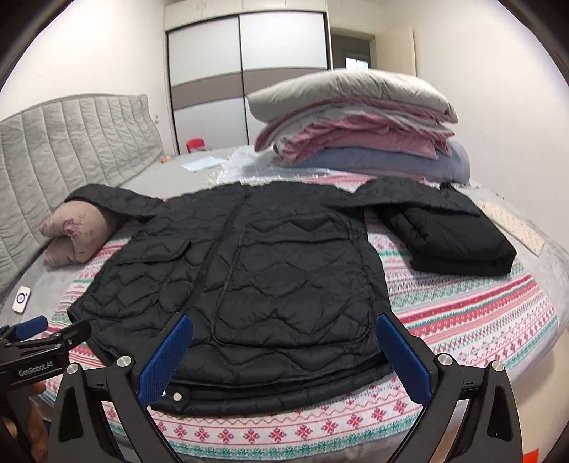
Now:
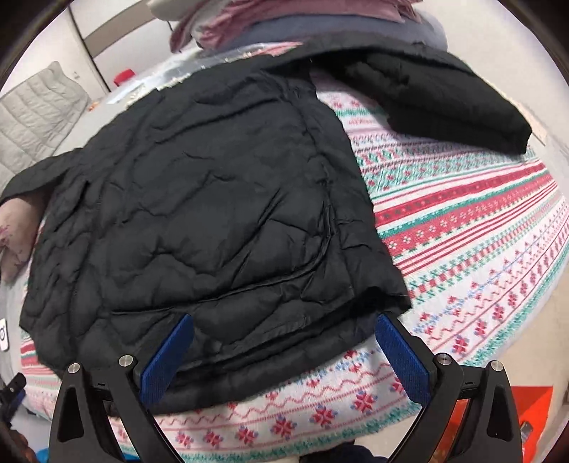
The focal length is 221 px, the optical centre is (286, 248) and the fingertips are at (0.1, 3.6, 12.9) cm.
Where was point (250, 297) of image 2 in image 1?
[327, 349]
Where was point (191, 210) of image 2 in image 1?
[295, 299]
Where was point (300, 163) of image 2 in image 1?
[358, 287]
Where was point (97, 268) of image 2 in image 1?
[204, 312]
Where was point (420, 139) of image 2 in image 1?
[428, 274]
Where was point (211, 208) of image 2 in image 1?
[308, 301]
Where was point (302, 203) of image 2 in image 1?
[359, 309]
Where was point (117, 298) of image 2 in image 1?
[229, 336]
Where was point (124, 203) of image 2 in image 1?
[232, 276]
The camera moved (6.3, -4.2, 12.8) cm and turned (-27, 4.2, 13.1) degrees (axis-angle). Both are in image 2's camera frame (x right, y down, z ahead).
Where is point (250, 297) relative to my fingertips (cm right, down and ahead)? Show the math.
In image 1: (327, 349)
Lens distortion: too large to triangulate
Depth by eye ≈ 13.0 cm
Right of the camera = (x − centre x) × depth / focal length = (250 − 286) × 13.0 / 221 = -2.1 cm
Down from the camera = (y − centre y) × depth / focal length = (297 − 248) × 13.0 / 221 = 2.9 cm
Offset = (right, down, depth) − fingertips = (-2.1, 2.9, 13.0) − (0.1, 3.6, 12.9) = (-2.2, -0.7, 0.1) cm
Between the fingers? maybe
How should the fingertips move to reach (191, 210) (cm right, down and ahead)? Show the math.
In image 1: (295, 299)
Lens distortion: too large to triangulate
Depth by eye ≈ 15.3 cm
Right of the camera ≈ -7.1 cm
Down from the camera ≈ -2.8 cm
Offset = (right, down, depth) − fingertips = (-7.1, -2.8, 15.3) − (0.1, 3.6, 12.9) = (-7.2, -6.4, 2.4) cm
Between the fingers? no
